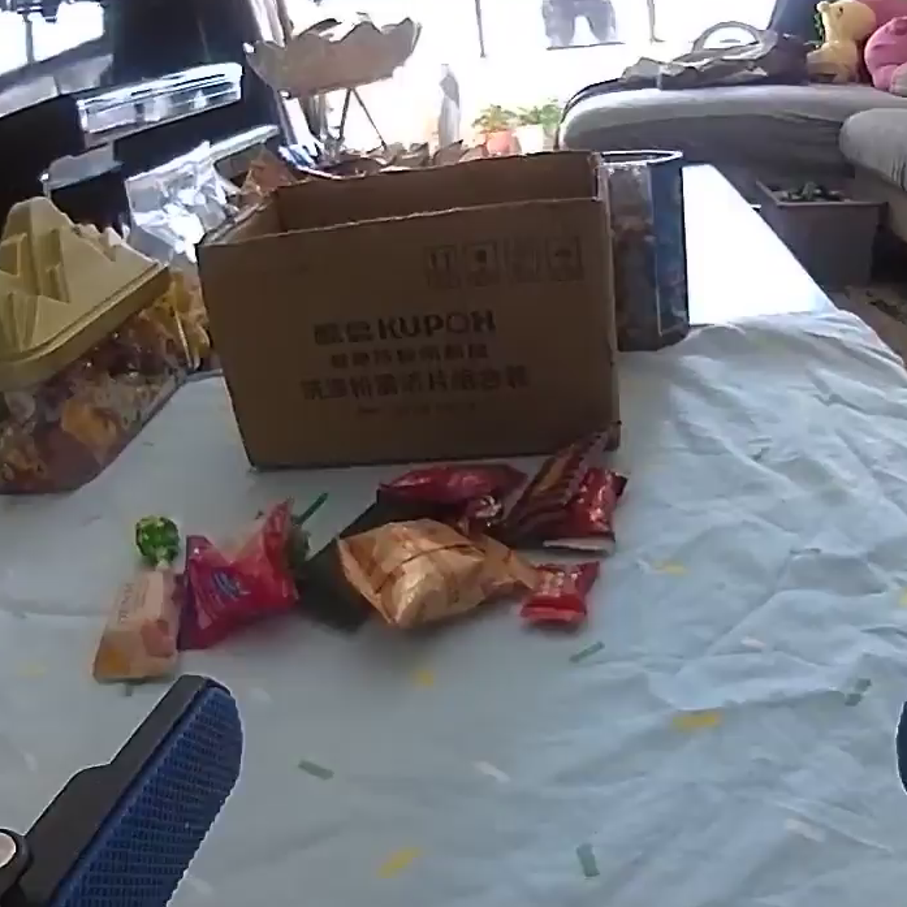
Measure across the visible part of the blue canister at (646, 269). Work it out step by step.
Real span ≈ 14.6 cm
Edge pixels: (642, 150), (649, 350)
Apparent span = √((649 − 642)² + (350 − 150)²) = 200 px
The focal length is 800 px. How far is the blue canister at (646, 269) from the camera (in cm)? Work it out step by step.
Distance from the camera = focal length × real span ÷ apparent span = 800 × 14.6 ÷ 200 = 58.4 cm
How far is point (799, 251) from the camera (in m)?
1.797
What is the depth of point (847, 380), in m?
0.513
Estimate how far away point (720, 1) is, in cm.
369.8
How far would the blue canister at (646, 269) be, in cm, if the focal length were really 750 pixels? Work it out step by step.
Distance from the camera = focal length × real span ÷ apparent span = 750 × 14.6 ÷ 200 = 54.8 cm
